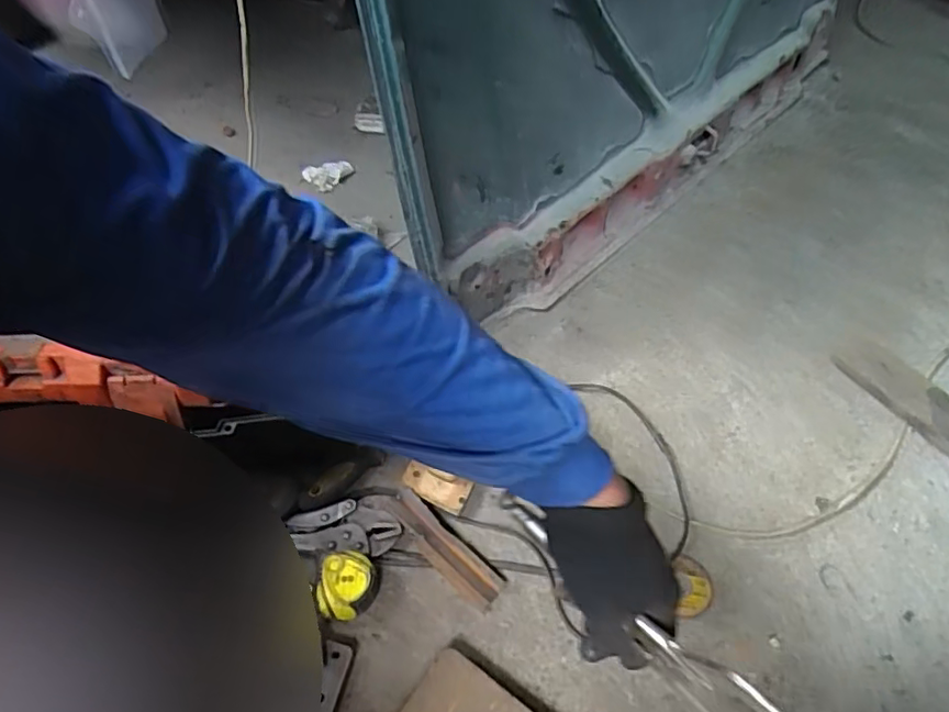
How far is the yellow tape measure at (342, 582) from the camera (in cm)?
67.2
